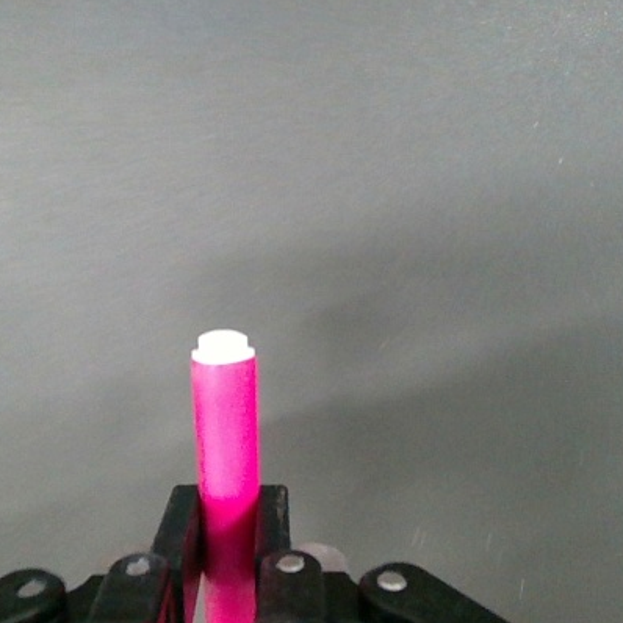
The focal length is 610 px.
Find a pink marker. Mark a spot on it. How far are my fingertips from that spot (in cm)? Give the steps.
Where the fingertips would meet: at (231, 547), depth ≈ 16.4 cm
Pink marker: at (224, 365), depth ≈ 14.3 cm
Ahead = object depth - fingertip depth = 14.3 - 16.4 = -2.1 cm
Right of the fingertips ≈ 0.0 cm
Down from the fingertips ≈ -5.1 cm
Straight-line distance = √(ahead² + right² + down²) = √((-2.1)² + 0.0² + (-5.1)²) = 5.5 cm
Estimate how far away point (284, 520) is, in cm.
14.2
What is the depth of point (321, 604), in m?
0.103
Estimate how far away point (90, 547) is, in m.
0.244
